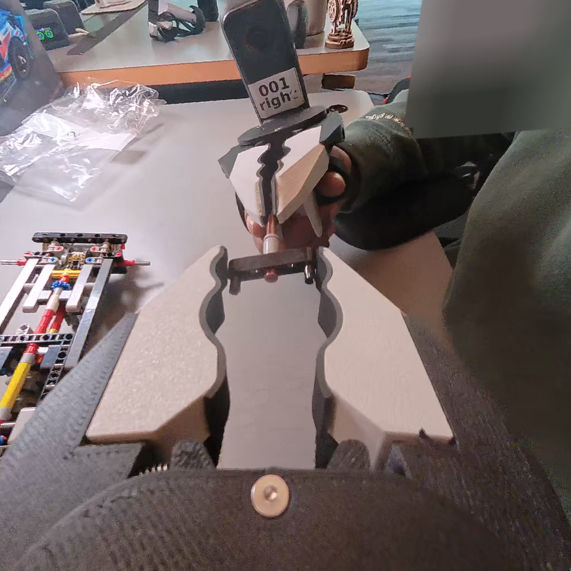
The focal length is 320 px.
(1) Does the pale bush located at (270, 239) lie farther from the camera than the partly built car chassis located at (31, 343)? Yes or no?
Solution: no
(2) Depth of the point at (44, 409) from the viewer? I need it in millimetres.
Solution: It's about 65 mm away.
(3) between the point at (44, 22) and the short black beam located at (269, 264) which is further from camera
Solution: The farther one is the point at (44, 22).
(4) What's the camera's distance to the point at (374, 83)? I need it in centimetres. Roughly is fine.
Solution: About 236 cm from the camera.
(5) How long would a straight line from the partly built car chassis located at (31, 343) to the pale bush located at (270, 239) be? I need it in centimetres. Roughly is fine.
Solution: Estimated: 21 cm.
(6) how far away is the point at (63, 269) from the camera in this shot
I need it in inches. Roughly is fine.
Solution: About 11 in from the camera.
